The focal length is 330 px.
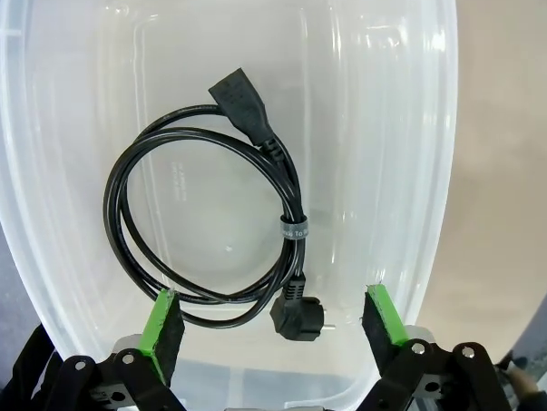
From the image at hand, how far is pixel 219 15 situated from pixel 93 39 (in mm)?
84

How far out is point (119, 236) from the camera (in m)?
0.221

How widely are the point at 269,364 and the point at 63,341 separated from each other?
22.2 centimetres

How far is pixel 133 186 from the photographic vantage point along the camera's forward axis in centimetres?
22.8

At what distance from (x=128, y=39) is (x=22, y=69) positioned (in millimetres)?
82

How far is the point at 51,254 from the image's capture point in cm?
16.1

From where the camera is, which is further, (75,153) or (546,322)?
(546,322)

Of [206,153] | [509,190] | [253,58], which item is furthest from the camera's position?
[509,190]

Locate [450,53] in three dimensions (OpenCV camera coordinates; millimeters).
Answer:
(70, -61, 108)

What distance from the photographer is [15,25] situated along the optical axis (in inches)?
4.24

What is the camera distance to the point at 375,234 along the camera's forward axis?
0.878 feet

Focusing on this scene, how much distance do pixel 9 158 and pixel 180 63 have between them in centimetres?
12.5

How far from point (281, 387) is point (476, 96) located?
1.189 feet

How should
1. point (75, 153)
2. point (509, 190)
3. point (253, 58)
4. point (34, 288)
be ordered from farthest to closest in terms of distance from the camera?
point (509, 190), point (253, 58), point (75, 153), point (34, 288)

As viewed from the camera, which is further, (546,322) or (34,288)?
(546,322)

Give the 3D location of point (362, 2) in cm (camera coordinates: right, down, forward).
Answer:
(6.3, -14.4, 19.6)

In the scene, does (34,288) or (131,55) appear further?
(131,55)

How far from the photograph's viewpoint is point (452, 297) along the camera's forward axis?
0.301 meters

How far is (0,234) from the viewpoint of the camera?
1.275 m

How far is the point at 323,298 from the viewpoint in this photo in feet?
0.954

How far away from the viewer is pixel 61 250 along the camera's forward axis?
171 millimetres

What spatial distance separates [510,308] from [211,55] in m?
0.419

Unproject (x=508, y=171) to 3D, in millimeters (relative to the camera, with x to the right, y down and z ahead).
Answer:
(216, -33, 248)
